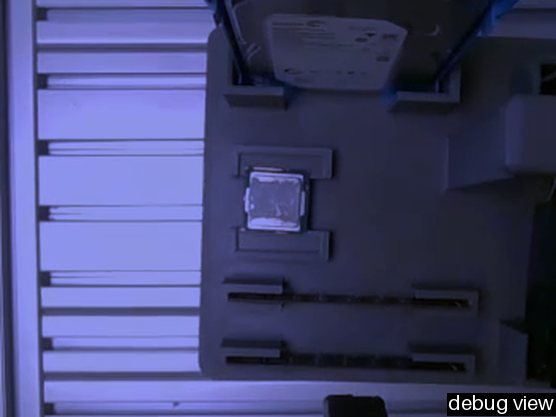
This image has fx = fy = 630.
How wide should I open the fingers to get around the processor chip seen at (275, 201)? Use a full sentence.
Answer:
The true width of the processor chip seen at (275, 201) is 35 mm.
